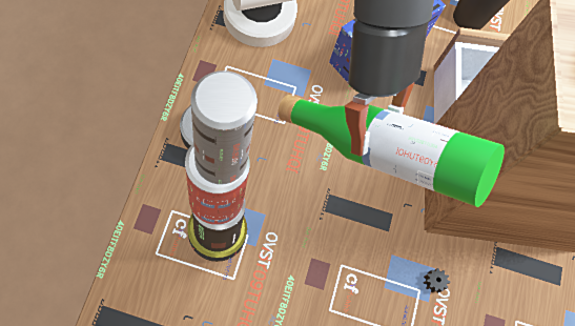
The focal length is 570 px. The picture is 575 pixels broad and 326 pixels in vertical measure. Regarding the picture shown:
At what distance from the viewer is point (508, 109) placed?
2.177 ft

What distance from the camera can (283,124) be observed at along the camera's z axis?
3.007 feet

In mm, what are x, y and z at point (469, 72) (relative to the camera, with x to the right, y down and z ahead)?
(290, -145, 957)

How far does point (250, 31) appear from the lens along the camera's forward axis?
0.934 m

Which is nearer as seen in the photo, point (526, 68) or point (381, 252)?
point (526, 68)

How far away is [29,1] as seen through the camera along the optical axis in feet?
6.224

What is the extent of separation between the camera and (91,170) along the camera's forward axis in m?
1.701

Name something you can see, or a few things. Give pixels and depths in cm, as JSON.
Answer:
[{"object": "gear", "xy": [436, 281], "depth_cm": 83.3}, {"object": "cup", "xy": [484, 0], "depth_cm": 94.4}]

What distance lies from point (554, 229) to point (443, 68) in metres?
0.297

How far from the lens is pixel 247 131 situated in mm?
477

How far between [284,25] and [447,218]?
39.8 cm

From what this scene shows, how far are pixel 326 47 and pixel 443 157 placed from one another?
493 millimetres

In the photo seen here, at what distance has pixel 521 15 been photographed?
1.055 metres

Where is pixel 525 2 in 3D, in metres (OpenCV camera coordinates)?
(0.417, -0.282, 1.067)

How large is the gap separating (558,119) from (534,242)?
14.46 inches

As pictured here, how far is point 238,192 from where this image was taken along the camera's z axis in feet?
1.958
